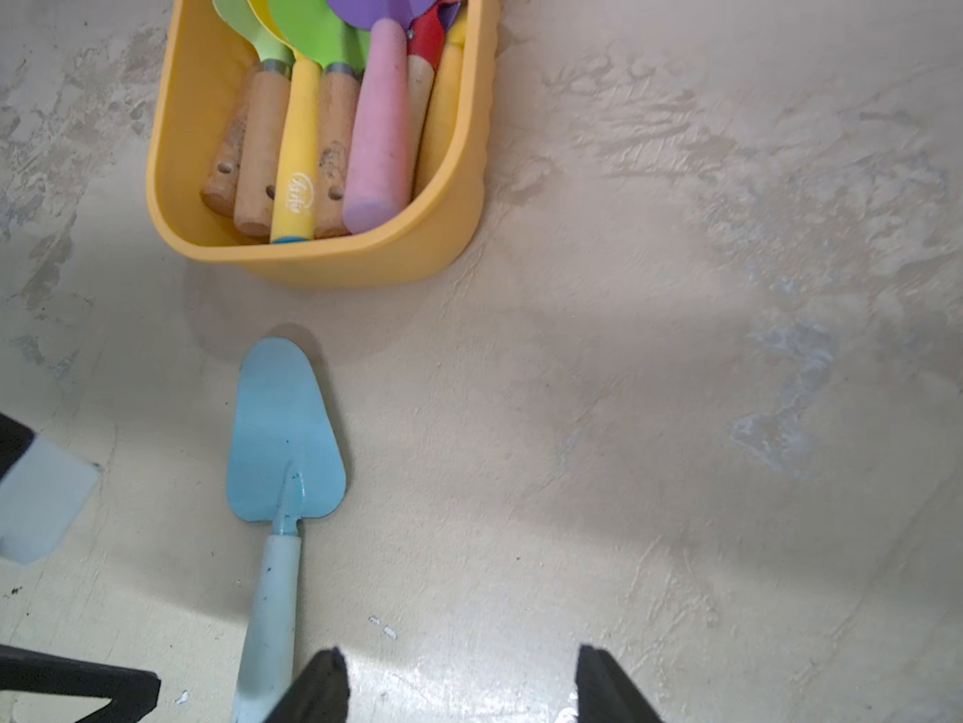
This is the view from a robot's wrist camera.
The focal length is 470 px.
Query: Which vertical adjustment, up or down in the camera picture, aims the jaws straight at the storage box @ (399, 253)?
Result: Up
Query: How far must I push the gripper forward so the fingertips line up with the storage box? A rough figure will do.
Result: 152 mm
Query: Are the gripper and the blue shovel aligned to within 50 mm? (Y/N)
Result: N
